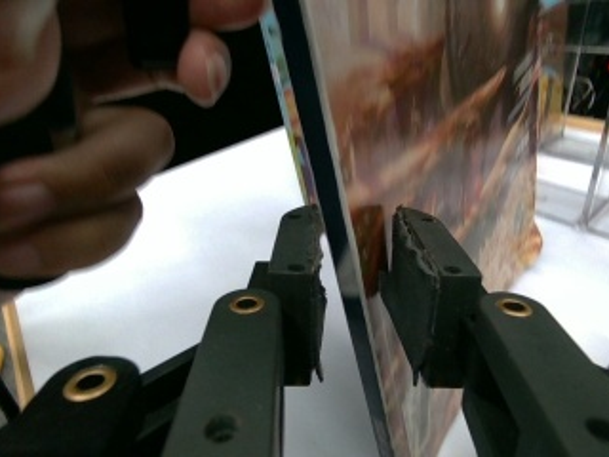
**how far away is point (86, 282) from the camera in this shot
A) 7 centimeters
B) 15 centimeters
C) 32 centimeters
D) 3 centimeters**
C) 32 centimeters

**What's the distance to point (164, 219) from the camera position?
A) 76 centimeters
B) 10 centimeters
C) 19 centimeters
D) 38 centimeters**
D) 38 centimeters

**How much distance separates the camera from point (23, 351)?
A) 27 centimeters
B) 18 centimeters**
A) 27 centimeters

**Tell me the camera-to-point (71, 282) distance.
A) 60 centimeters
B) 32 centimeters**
B) 32 centimeters

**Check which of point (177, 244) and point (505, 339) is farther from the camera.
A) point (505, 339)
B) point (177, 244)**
B) point (177, 244)

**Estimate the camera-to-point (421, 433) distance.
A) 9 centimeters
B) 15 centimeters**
B) 15 centimeters

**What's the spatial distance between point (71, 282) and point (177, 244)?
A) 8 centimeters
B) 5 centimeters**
A) 8 centimeters

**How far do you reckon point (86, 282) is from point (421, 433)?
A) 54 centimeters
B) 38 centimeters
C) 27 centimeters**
C) 27 centimeters

